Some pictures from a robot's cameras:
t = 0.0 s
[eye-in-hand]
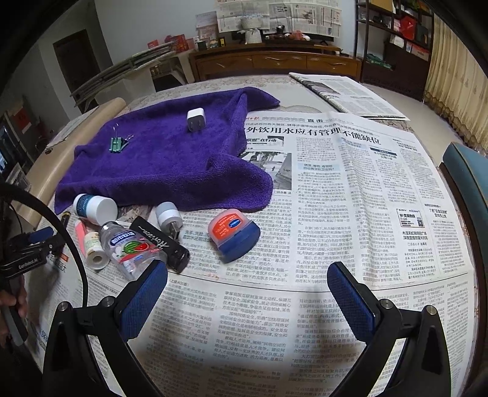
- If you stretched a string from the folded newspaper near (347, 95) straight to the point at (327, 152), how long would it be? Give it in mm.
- 243 mm
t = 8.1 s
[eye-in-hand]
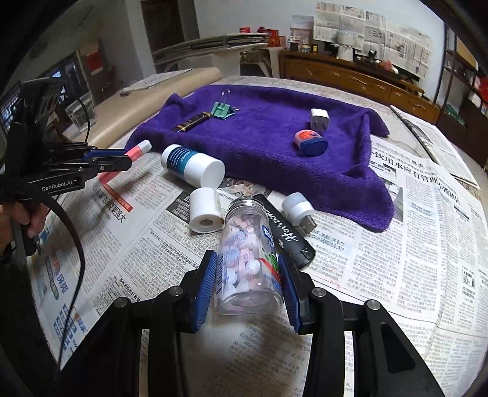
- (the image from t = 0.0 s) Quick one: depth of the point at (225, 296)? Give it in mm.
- 134 mm
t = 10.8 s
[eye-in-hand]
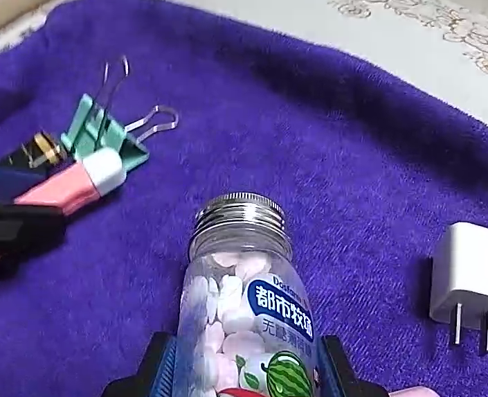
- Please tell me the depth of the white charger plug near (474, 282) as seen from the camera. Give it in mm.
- 123 mm
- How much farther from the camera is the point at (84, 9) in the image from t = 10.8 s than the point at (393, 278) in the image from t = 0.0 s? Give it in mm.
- 112 mm
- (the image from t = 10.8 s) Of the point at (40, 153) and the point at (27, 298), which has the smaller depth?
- The point at (27, 298)
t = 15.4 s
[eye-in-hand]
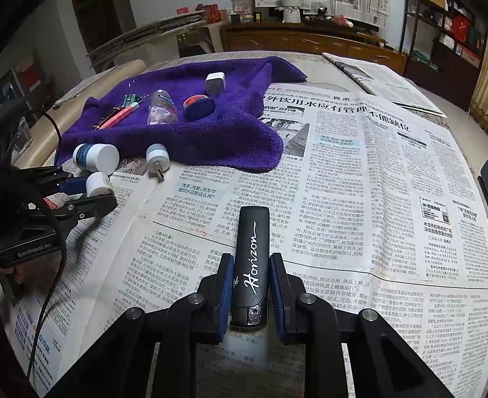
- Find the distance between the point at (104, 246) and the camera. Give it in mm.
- 148 mm
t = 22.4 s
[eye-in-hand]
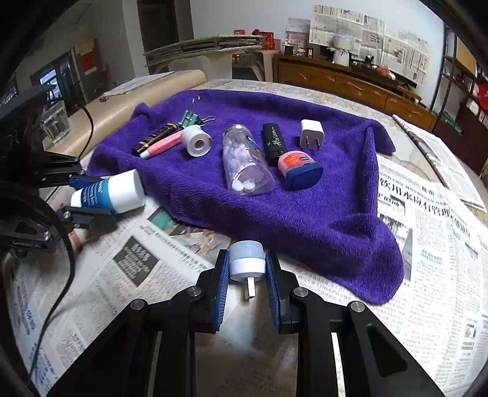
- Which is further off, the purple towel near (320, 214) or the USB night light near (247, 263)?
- The purple towel
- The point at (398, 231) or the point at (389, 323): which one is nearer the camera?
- The point at (389, 323)
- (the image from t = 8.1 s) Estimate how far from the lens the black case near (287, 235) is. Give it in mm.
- 145 mm
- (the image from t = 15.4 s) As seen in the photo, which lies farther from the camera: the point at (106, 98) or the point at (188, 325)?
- The point at (106, 98)
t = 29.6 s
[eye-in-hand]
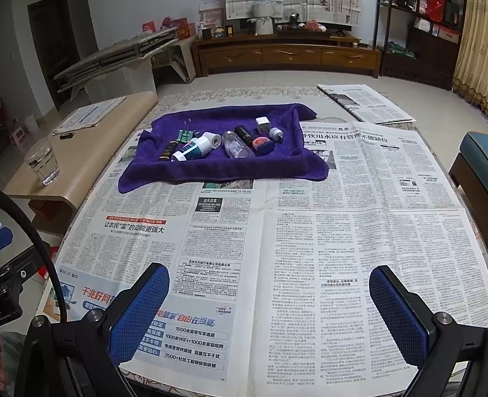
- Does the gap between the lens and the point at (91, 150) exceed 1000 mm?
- No
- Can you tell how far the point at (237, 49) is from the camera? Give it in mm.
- 1889 mm
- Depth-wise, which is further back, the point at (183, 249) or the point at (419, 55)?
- The point at (419, 55)
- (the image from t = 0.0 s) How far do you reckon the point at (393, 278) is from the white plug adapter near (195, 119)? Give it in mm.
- 309 mm
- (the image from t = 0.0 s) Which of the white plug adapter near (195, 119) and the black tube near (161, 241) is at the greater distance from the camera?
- The white plug adapter
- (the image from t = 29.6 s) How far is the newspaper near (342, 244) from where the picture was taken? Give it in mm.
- 302 mm
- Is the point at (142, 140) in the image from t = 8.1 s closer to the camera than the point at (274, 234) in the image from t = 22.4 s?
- No
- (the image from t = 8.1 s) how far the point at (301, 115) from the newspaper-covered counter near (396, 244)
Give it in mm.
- 249 mm
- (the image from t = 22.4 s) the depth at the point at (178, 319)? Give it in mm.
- 59 mm
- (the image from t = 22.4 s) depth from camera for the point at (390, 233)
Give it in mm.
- 94 mm
